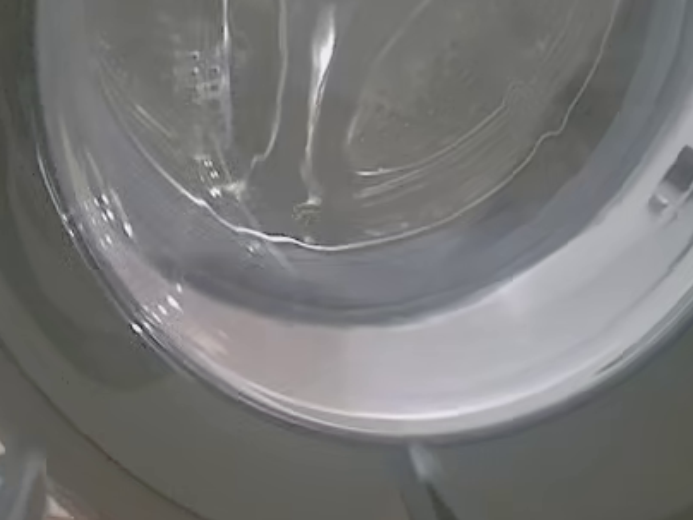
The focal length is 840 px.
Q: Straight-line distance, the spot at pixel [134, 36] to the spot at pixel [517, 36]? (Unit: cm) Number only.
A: 19.6
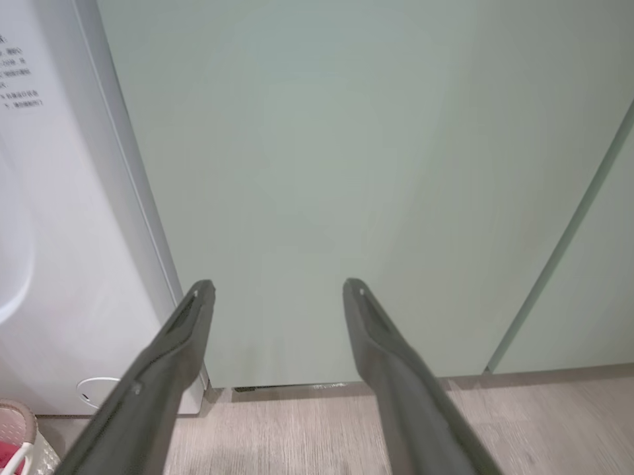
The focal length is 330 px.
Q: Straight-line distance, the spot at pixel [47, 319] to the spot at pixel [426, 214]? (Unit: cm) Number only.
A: 43.8
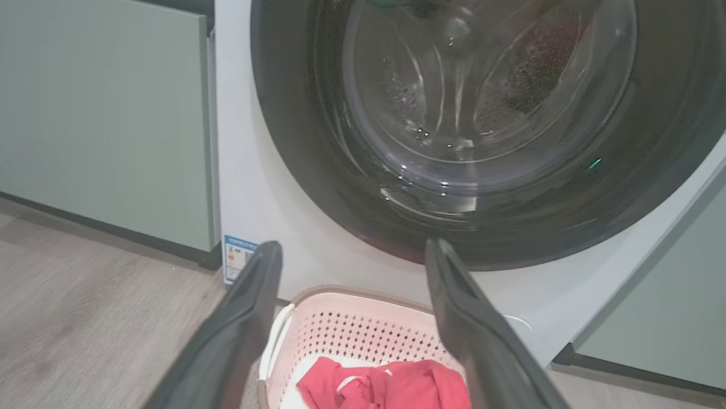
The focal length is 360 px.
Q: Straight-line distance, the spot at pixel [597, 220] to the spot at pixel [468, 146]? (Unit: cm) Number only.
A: 18.0
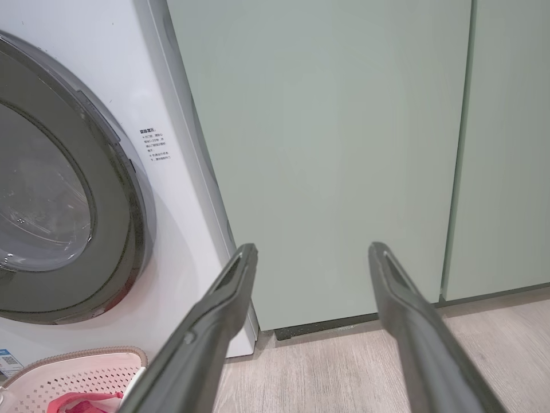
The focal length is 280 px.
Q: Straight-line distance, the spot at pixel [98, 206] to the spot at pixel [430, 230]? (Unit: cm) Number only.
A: 59.0
